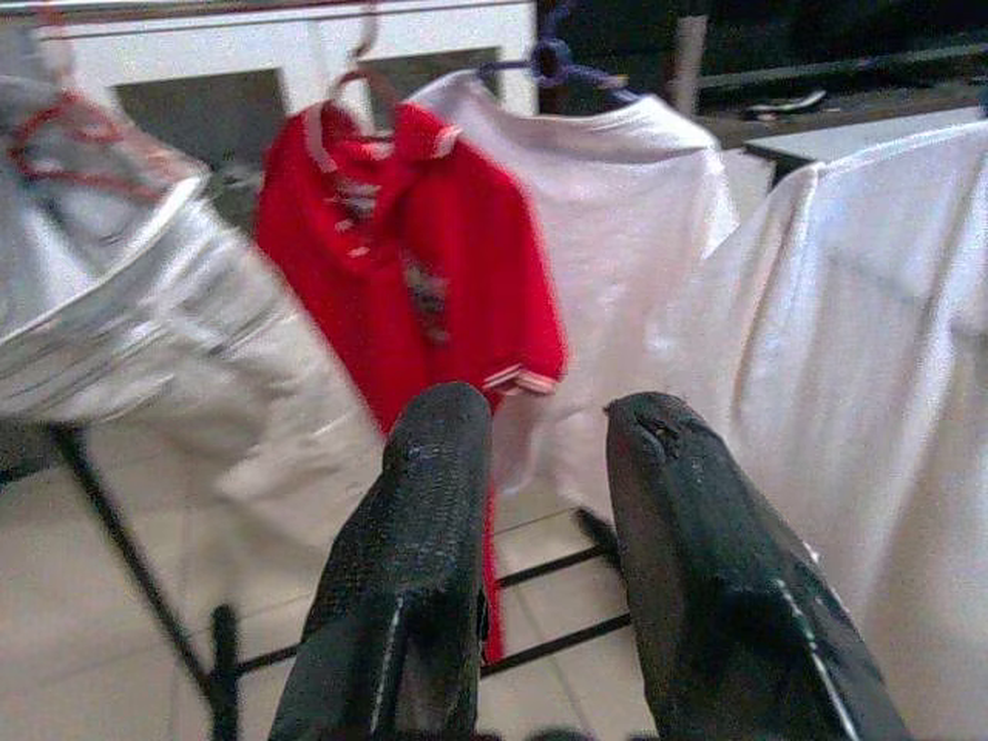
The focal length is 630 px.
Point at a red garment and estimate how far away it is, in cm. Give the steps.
Position in the image: (406, 247)
Edges: (315, 106), (505, 391)
Size in pixels = sqrt((505 - 315)**2 + (391 - 106)**2) = 343 px
Physical size ~ 31.0 cm
Depth = focal length * physical size / size in pixels = 630 * 31.0 / 343 = 56.9 cm
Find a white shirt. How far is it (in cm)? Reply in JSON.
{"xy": [625, 184], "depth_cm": 59.6}
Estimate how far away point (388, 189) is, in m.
0.55
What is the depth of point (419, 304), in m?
0.59
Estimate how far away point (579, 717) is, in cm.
84.1
